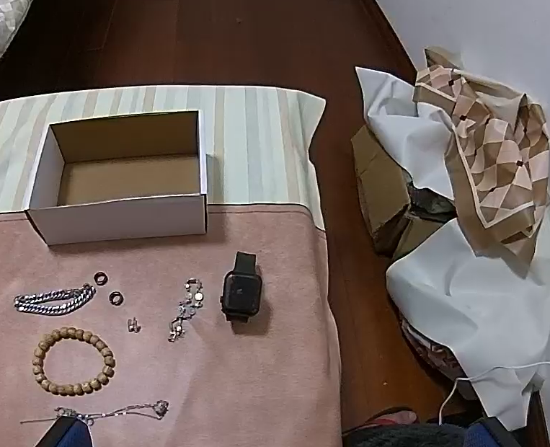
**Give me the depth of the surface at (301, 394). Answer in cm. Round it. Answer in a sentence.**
Its depth is about 39 centimetres.

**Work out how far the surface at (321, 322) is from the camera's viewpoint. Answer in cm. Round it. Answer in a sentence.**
Its depth is about 44 centimetres.

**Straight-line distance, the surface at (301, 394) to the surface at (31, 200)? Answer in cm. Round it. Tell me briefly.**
Around 33 centimetres.

